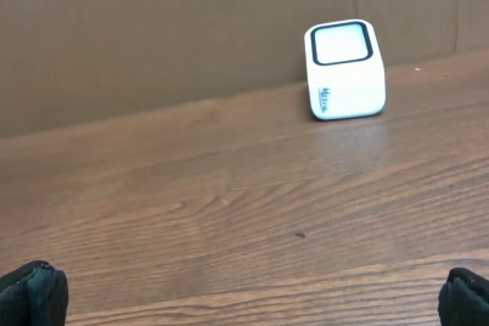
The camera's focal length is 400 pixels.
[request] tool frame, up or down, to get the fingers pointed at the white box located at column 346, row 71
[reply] Down
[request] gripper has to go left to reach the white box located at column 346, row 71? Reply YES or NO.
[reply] NO
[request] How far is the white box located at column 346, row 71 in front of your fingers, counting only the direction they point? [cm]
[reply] Around 39.2 centimetres
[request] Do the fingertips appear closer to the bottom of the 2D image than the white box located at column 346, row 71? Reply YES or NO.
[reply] YES
